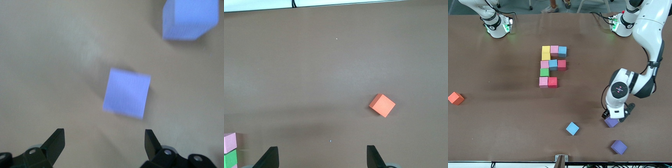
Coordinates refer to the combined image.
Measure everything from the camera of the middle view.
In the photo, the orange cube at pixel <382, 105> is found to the right of the gripper.
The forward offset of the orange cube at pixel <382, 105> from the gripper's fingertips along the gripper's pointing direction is 37 centimetres.
